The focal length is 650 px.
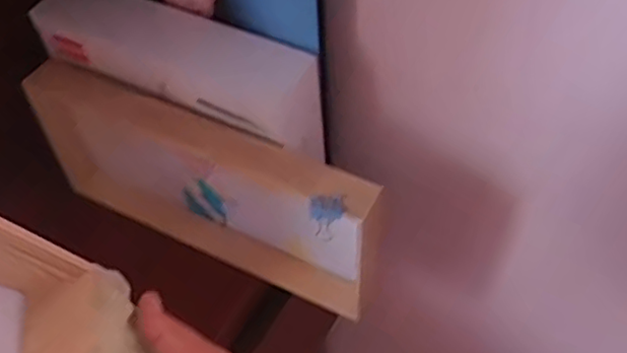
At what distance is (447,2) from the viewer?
44.5 cm

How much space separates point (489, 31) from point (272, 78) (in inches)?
8.98

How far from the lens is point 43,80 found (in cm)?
67.2

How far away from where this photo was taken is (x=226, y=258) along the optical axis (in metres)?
0.71

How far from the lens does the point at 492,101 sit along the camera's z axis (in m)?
0.51

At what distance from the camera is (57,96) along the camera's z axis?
68.1 centimetres

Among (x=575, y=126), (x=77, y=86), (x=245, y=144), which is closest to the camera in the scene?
(x=575, y=126)

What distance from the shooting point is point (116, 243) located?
750 mm

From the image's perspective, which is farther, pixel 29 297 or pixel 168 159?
pixel 168 159

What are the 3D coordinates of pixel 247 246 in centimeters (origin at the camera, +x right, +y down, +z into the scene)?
(-7.1, 7.6, 70.3)

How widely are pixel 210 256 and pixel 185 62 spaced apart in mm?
212

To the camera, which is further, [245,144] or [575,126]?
[245,144]

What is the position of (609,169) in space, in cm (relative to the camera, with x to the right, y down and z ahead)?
(23.1, -0.5, 51.0)

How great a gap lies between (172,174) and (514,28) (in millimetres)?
402

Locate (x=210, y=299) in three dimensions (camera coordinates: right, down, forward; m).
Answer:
(-0.120, 0.144, 0.763)

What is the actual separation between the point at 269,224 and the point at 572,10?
38.3cm

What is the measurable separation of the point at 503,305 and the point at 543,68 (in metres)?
0.34

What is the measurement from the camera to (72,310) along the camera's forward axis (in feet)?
1.05

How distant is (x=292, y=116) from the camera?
2.033 feet

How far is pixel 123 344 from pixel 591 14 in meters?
0.31

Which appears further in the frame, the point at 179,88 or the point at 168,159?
the point at 168,159

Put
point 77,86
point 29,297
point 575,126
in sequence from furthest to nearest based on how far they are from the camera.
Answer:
point 77,86 → point 575,126 → point 29,297

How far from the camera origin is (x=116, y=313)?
341 mm
